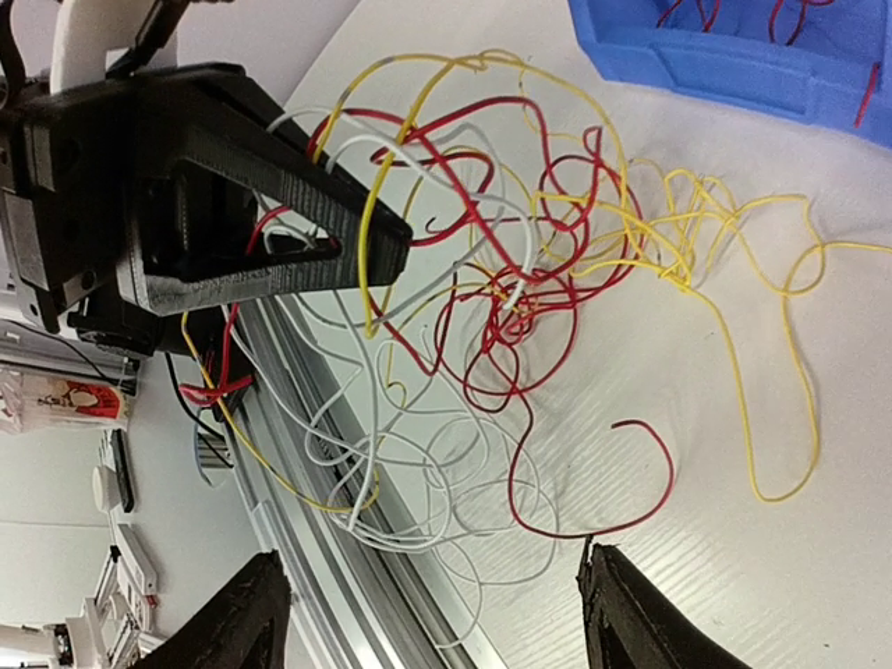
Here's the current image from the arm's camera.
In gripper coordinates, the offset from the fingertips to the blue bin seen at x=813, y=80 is 14.3 centimetres to the right, 11.9 centimetres up and 9.0 centimetres forward.
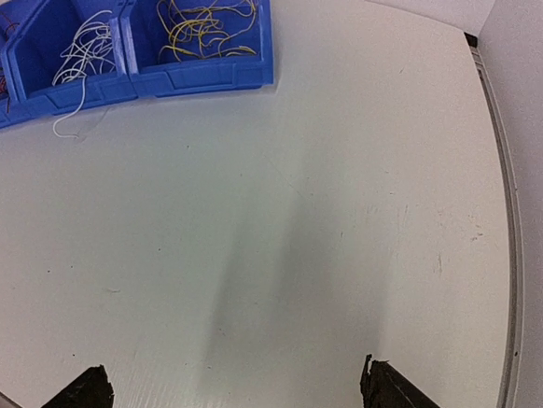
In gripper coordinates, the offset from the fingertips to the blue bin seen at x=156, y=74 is 8.2 centimetres to the left, 9.4 centimetres up and 28.4 centimetres forward.
